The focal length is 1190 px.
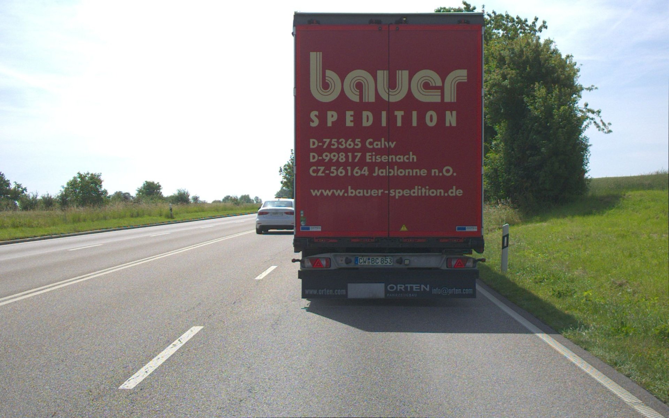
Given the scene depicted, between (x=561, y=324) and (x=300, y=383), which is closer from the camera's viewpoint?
(x=300, y=383)

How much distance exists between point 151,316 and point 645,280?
983cm

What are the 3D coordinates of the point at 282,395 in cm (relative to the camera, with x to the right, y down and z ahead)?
(-38, 143, 903)

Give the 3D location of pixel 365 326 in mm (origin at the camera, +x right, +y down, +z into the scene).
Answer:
(382, 1393, 13791)

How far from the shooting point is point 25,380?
971 cm

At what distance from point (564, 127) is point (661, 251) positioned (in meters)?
15.6

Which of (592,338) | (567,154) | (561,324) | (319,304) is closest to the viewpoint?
(592,338)

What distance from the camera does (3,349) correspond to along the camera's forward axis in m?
11.6

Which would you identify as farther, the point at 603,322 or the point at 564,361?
the point at 603,322

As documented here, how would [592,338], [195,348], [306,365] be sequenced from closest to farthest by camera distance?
[306,365] → [195,348] → [592,338]

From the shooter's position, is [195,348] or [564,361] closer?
[564,361]

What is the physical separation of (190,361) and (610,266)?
48.9ft

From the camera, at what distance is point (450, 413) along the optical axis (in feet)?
27.6

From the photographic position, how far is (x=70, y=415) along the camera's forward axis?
824cm

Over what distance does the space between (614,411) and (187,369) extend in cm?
377

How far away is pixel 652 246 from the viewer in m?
28.7

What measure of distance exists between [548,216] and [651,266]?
60.3ft

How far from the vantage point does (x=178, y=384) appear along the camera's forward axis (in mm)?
9550

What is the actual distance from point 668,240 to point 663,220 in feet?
15.4

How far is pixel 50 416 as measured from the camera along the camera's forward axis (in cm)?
812

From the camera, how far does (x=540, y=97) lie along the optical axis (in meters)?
45.6

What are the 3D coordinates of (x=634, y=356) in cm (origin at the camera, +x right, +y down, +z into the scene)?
(289, 145, 1143)

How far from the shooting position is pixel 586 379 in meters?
9.98
